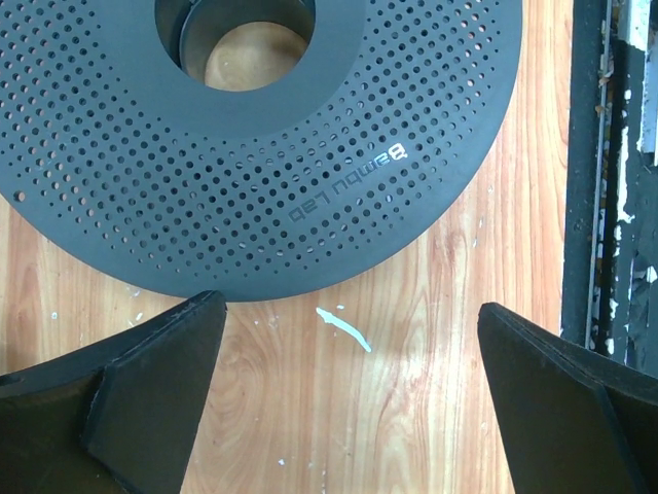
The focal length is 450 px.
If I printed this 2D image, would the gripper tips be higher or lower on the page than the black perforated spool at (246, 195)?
lower
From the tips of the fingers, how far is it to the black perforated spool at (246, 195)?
51 mm
